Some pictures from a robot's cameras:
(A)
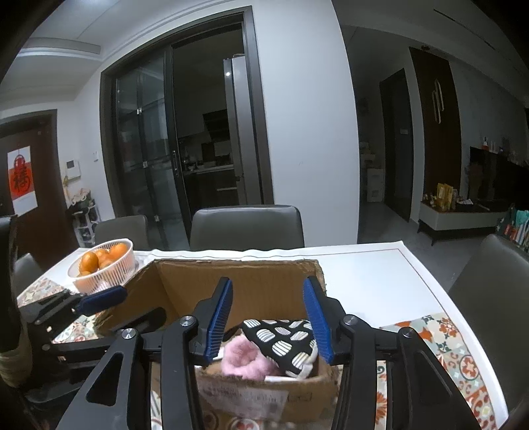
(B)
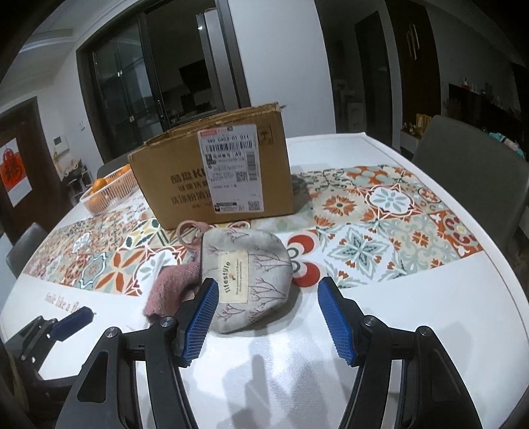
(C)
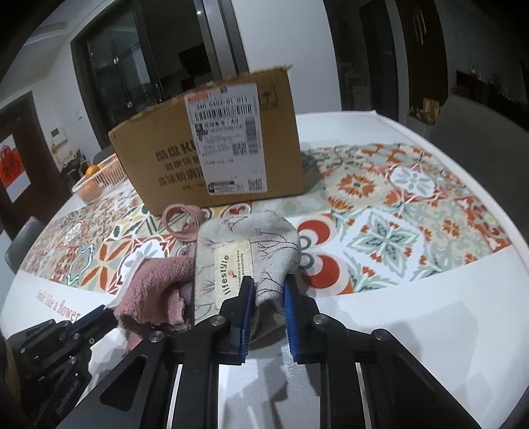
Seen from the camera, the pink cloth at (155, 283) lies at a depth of 0.126 metres.
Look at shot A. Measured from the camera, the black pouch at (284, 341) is 0.180 metres away.
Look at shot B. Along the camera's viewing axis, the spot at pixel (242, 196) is 0.281 metres out.
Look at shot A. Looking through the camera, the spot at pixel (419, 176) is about 1.917 metres away.
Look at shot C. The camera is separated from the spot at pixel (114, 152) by 0.674 metres.
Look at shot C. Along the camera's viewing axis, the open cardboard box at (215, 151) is 0.207 metres out.
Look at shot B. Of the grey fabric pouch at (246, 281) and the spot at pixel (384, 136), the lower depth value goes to the grey fabric pouch at (246, 281).
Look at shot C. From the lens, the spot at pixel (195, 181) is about 0.235 metres away.
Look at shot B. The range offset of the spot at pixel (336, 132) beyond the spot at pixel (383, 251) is 1.135 metres.
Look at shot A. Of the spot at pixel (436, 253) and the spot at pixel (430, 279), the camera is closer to the spot at pixel (430, 279).
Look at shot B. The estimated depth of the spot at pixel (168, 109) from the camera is 3.034 metres.
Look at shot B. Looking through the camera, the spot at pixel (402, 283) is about 0.175 metres away.
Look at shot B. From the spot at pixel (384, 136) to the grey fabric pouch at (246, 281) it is 3.210 metres.
